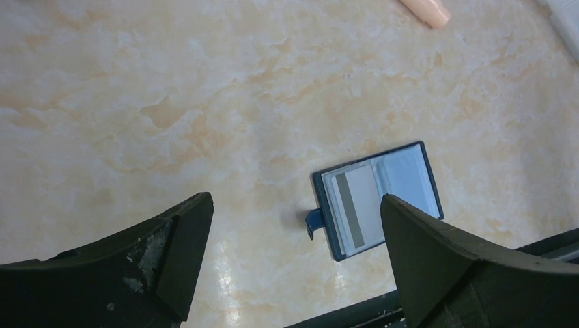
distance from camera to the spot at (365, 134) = 356mm
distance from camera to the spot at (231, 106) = 312mm
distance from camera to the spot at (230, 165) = 308mm
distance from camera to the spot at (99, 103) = 277mm
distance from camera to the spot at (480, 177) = 403mm
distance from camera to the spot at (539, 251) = 431mm
